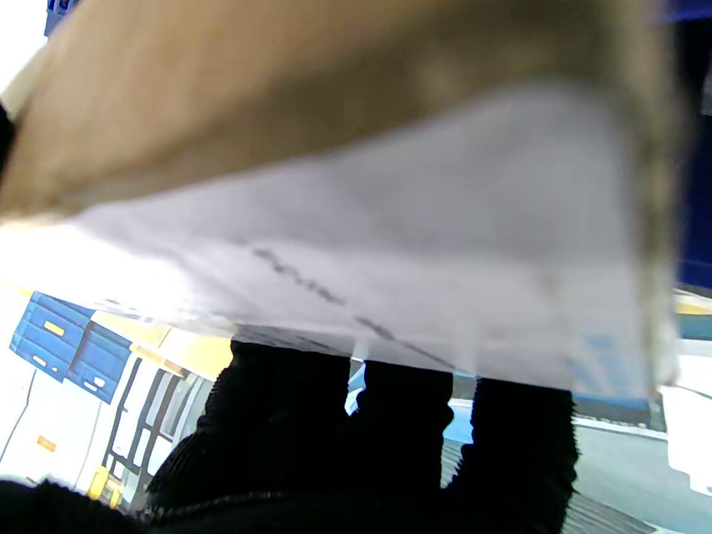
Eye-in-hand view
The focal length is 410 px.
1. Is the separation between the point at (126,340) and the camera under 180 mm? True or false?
False
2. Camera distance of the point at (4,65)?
About 503 mm
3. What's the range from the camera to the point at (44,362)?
About 390 mm
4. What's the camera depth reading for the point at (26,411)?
About 381 mm
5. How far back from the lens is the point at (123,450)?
About 348 mm
